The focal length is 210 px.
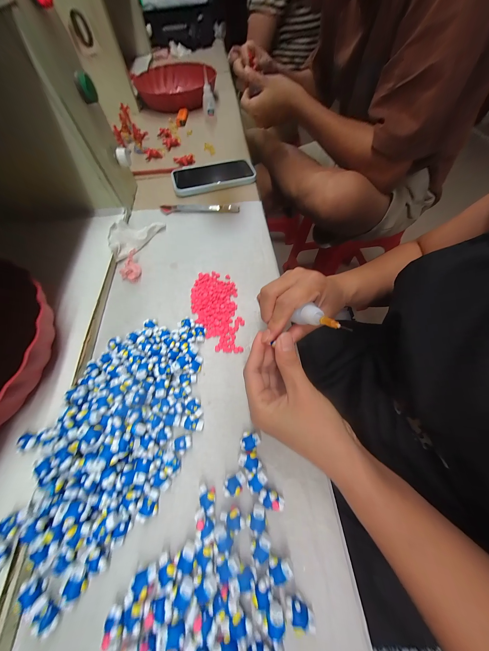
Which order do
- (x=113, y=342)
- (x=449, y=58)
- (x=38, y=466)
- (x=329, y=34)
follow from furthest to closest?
(x=329, y=34) > (x=449, y=58) > (x=113, y=342) > (x=38, y=466)

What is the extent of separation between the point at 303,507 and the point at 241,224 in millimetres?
388

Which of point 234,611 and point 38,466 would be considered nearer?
point 234,611

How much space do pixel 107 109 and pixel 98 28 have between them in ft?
0.558

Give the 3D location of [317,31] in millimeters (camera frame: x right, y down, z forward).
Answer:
(227, -914, 638)

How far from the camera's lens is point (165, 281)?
30.6 centimetres

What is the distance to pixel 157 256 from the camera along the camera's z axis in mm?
325

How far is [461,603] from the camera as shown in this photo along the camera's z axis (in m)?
0.131

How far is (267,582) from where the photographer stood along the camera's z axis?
0.156 meters

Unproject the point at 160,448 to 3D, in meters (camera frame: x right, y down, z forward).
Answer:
(-0.080, 0.119, 0.197)

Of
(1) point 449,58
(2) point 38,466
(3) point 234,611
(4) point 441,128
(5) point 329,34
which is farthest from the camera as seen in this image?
(5) point 329,34

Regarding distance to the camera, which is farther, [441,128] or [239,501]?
[441,128]

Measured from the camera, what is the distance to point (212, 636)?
0.143 m

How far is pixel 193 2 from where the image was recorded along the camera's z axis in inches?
32.20

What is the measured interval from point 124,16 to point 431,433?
1317mm

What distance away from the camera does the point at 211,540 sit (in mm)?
167

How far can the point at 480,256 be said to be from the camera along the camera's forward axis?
0.584 feet

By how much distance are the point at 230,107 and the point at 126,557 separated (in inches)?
34.80

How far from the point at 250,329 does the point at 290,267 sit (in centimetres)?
107.2

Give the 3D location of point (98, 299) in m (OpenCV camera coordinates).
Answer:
(-0.191, -0.035, 0.269)

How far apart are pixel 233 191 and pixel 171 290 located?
0.261 m

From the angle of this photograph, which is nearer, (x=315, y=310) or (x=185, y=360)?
(x=315, y=310)

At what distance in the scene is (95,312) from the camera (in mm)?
266
